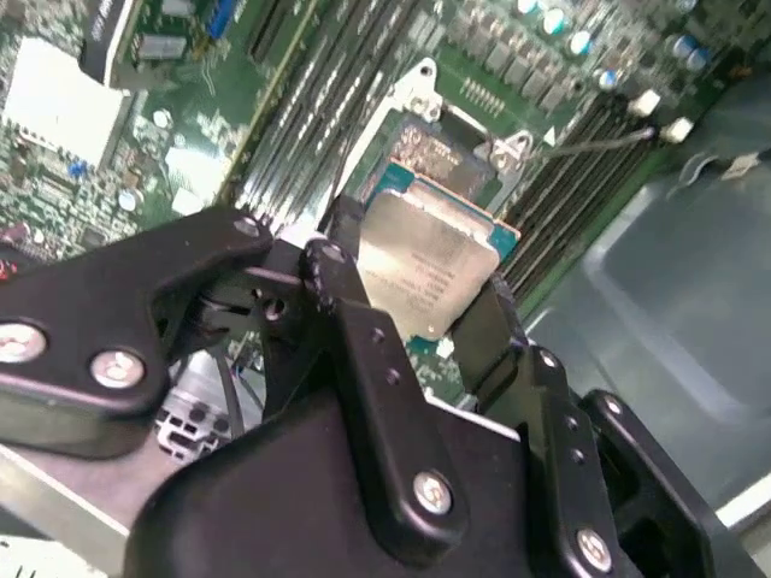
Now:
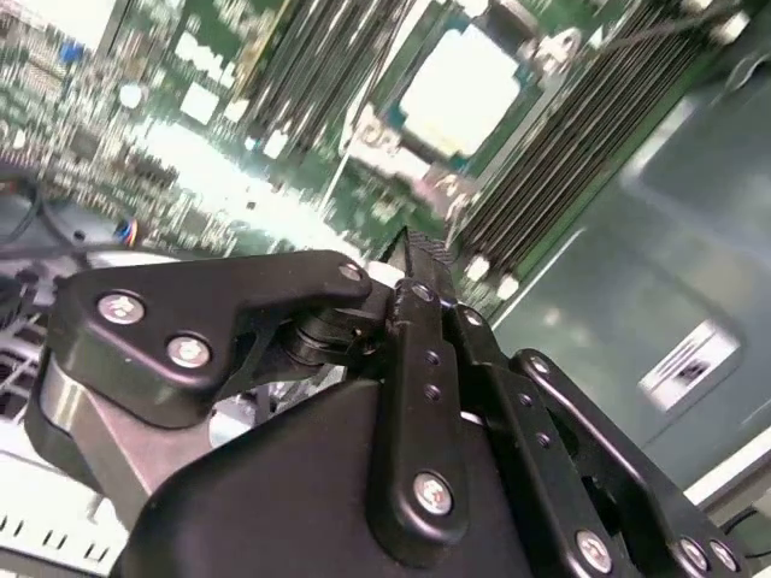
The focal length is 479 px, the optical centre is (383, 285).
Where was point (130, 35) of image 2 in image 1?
[127, 150]
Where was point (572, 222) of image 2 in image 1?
[539, 302]
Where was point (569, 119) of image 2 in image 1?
[529, 209]
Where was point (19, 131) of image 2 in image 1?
[38, 230]
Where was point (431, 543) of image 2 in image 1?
on the gripper
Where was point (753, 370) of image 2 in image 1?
hidden
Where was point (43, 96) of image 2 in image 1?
[57, 202]
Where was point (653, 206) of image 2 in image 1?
[606, 297]
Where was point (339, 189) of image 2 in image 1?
hidden
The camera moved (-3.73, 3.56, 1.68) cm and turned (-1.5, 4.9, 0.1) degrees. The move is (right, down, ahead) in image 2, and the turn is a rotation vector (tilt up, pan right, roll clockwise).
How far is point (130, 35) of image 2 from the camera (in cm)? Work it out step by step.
Match in image 1: (127, 150)
Lens distortion: small
Without the rotation = (127, 150) rotated by (1.5, -4.9, -0.1) degrees = (69, 129)
Shift in y = 129 - 35 = 94 px
Pixels from centre = 129 - 285 = -156 px
Depth = (focal length * move down - pixels from centre * move ahead) / shift = (479 * 3.56 - (-156) * 1.68) / 94 = (1705.24 - (-262.08)) / 94 = 1967.32 / 94 = 20.9 cm
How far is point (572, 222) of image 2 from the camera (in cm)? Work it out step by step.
Match in image 1: (539, 302)
Lens distortion: small
Without the rotation = (539, 302) rotated by (1.5, -4.9, -0.1) degrees = (495, 289)
Shift in x = 495 - 572 = -77 px
Pixels from centre = 495 - 383 = 112 px
Depth = (focal length * move right - pixels from centre * move ahead) / shift = (479 * (-3.73) - 112 * 1.68) / (-77) = (-1786.67 - 188.16) / (-77) = -1974.83 / (-77) = 25.6 cm
